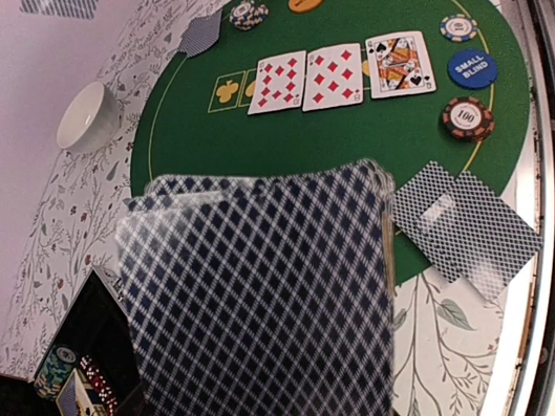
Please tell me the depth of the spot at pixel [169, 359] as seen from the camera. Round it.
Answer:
0.07 meters
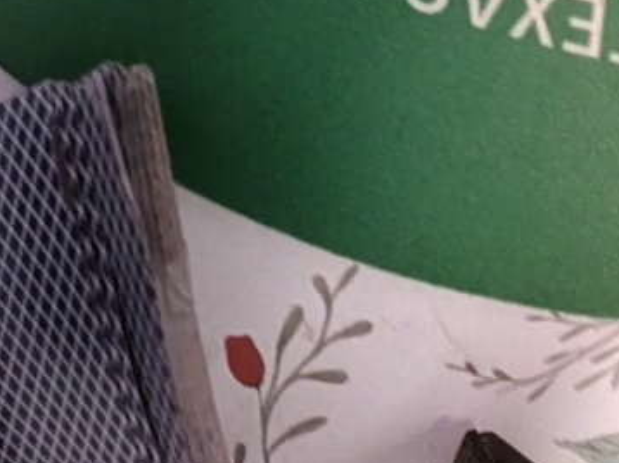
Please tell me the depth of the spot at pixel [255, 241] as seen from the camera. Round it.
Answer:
0.11 meters
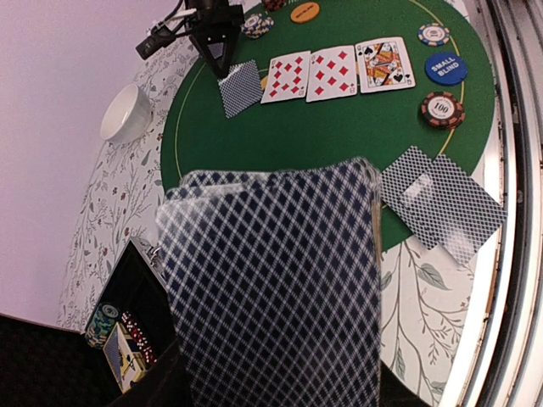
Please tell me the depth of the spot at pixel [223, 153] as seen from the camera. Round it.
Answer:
0.37 meters
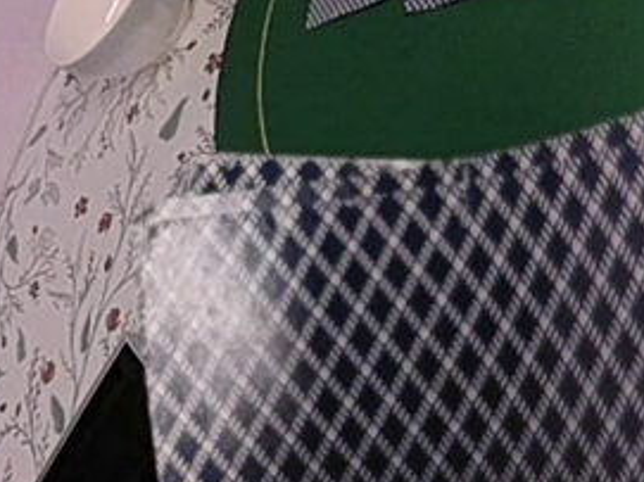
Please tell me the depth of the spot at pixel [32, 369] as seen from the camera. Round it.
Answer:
0.53 meters
